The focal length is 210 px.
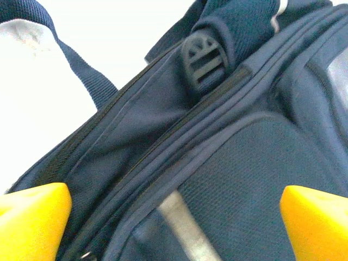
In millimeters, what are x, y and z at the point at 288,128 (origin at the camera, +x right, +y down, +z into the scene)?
(74, -1, 136)

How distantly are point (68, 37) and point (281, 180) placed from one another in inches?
6.30

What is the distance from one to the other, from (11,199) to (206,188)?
0.077 m

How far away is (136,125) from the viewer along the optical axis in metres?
0.108

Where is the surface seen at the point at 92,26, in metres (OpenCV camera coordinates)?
(-0.055, -0.071, 0.145)

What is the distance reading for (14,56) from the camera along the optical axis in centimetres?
12.2

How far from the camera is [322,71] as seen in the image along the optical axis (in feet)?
0.509

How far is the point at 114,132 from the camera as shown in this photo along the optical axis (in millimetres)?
102

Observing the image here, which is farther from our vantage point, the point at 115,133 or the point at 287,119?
the point at 287,119

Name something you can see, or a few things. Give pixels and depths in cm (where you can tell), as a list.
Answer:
- student bag (250, 163): 11.4 cm
- dark strap buckle (204, 57)

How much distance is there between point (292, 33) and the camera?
6.18 inches

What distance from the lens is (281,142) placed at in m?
0.129

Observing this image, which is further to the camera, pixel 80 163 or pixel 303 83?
pixel 303 83

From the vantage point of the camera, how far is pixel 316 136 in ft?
0.481

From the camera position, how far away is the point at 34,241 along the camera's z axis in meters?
0.073

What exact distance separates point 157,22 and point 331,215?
0.164 m

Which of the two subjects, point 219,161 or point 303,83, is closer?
point 219,161

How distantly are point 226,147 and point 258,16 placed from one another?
0.104 meters
